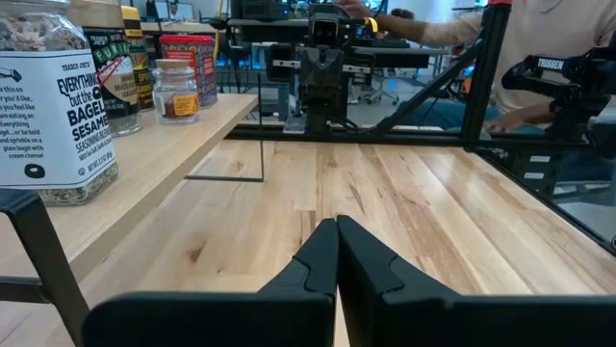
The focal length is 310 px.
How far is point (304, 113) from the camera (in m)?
0.803
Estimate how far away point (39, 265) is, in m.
0.112
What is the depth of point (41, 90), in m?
0.141
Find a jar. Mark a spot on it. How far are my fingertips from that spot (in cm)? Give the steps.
Where the fingertips would meet: at (339, 231), depth ≈ 11.0 cm
Jar: at (176, 95), depth ≈ 30.4 cm
Ahead = object depth - fingertip depth = 30.4 - 11.0 = 19.4 cm
Right of the fingertips ≈ -14.1 cm
Down from the fingertips ≈ -9.8 cm
Total distance = √(ahead² + right² + down²) = √(19.4² + (-14.1)² + (-9.8)²) = 25.9 cm
